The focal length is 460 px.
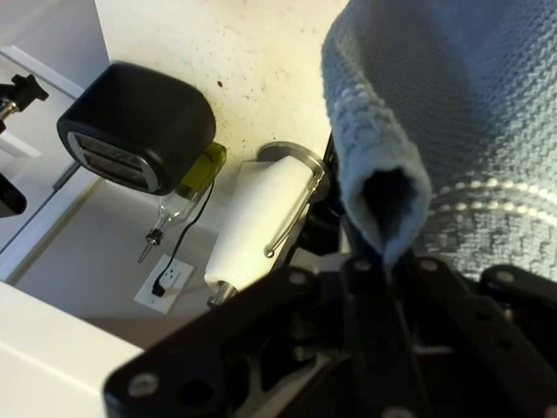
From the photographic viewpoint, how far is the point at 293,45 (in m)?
0.73

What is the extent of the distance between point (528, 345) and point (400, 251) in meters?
0.05

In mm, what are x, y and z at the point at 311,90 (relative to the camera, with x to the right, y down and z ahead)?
(57, -203, 791)

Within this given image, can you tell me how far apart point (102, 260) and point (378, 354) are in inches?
40.33

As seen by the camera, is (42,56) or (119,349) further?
(42,56)

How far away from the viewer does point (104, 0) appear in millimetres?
832

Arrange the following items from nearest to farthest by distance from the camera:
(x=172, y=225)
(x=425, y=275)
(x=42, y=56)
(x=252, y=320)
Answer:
(x=252, y=320)
(x=425, y=275)
(x=172, y=225)
(x=42, y=56)

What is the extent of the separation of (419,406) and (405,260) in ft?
0.22

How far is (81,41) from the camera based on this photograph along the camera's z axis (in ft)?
4.21

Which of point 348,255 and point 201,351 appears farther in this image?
point 348,255

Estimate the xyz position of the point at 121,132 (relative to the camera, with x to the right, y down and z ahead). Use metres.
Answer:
(-0.275, -0.135, 0.820)

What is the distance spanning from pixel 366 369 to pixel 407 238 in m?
0.06

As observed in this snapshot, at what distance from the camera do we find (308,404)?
8.4 centimetres

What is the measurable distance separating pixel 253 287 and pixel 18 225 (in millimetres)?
1084

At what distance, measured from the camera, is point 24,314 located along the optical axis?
63.2cm

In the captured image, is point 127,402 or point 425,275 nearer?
point 127,402

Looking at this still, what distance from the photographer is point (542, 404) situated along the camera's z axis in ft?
0.23

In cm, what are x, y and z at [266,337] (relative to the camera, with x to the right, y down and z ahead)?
(-0.3, 3.1, 11.1)

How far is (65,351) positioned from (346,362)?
61.9cm

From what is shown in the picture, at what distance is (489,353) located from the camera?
0.283 feet

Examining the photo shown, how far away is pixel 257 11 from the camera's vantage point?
71.4cm

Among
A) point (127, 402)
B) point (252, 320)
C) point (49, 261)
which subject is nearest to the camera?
point (127, 402)

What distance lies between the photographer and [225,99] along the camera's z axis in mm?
895
